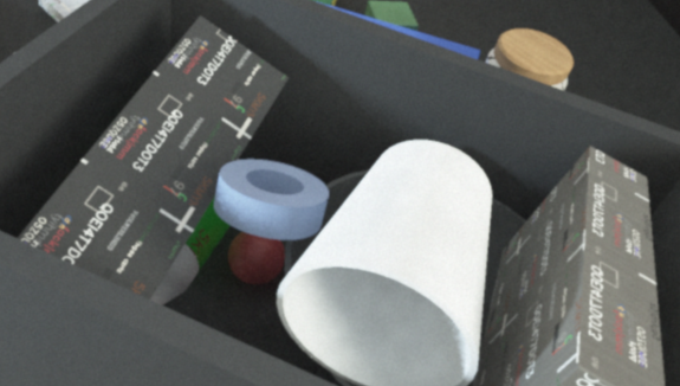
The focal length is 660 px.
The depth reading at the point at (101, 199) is 33.6 centimeters.
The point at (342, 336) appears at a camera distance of 31.9 centimeters.
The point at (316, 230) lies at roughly 35.3 centimeters from the camera.
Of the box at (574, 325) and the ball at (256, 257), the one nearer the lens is the box.
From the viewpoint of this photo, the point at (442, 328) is 31.4 centimeters away.
